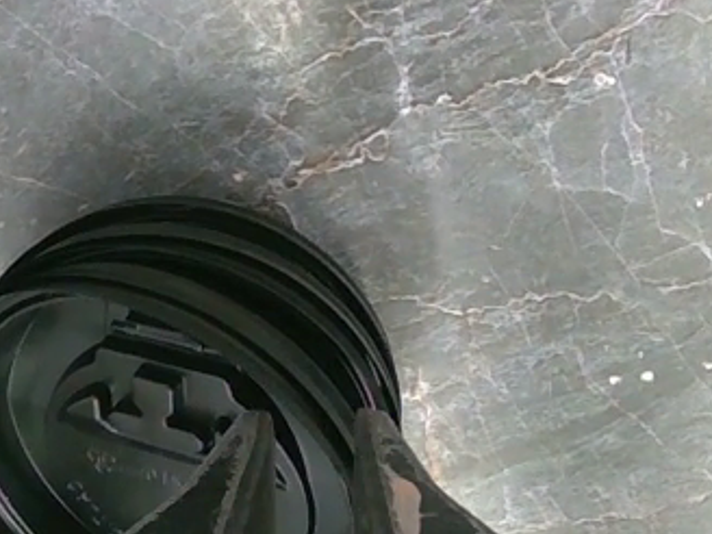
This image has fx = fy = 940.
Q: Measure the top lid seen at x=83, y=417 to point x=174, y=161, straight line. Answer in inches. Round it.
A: 2
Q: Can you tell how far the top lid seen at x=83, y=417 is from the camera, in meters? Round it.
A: 0.18
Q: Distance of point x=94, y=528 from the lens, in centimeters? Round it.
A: 19
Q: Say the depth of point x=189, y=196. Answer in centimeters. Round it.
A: 20
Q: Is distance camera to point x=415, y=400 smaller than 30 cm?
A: Yep
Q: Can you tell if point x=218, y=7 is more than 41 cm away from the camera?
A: Nope
